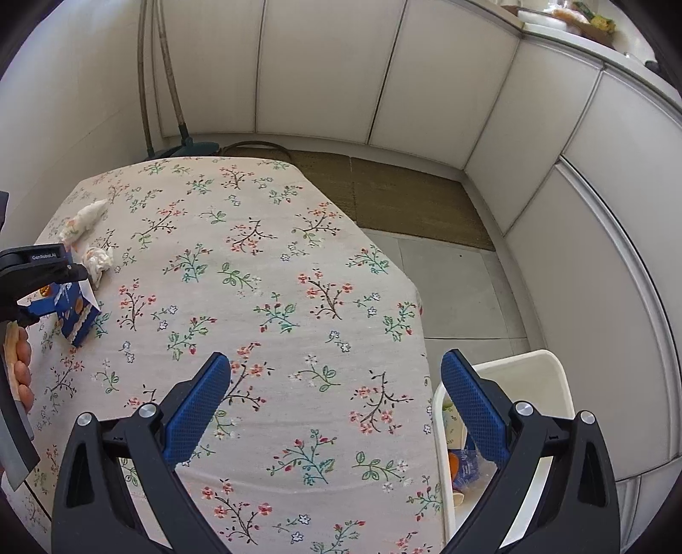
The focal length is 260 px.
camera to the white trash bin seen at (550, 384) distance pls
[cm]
about 24.7 centimeters
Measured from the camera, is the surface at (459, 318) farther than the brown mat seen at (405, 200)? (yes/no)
no
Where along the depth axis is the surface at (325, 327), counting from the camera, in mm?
about 234 millimeters
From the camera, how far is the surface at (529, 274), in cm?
about 56.0 centimeters
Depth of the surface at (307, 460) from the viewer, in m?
about 0.165 meters
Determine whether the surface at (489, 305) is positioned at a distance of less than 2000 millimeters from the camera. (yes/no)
yes
